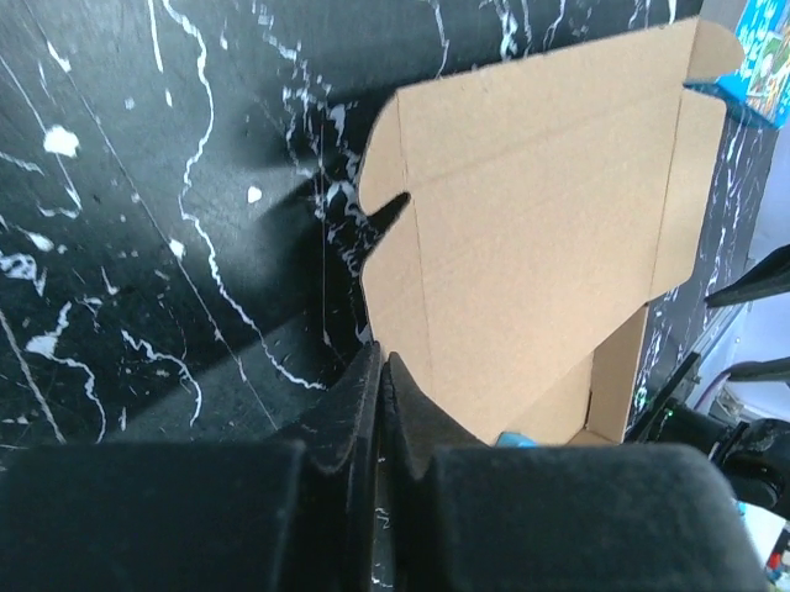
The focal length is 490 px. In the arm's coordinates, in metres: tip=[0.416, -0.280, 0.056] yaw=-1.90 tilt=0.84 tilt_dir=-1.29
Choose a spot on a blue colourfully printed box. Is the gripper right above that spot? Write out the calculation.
Blue colourfully printed box: pixel (756, 91)
Spot straight below the gripper: (314, 321)
Offset right in the picture: about 0.363 m
Offset up in the picture: about 0.072 m
Picture right, in the arm's axes = (cos(yaw), sin(yaw)) = (cos(-1.90), sin(-1.90)) = (-0.323, -0.946)
Picture up, in the arm's axes = (-sin(yaw), cos(yaw)) = (0.946, -0.323)
Move = offset right * picture right + offset up * picture up = 0.363 * (-0.323, -0.946) + 0.072 * (0.946, -0.323) = (-0.049, -0.367) m
New position = tip + move = (0.416, -0.280) + (-0.049, -0.367) = (0.367, -0.647) m
Length of the move = sqrt((-0.049)^2 + (-0.367)^2) = 0.370 m
Lined up (within 0.02 m)? 0.370 >= 0.02, so no
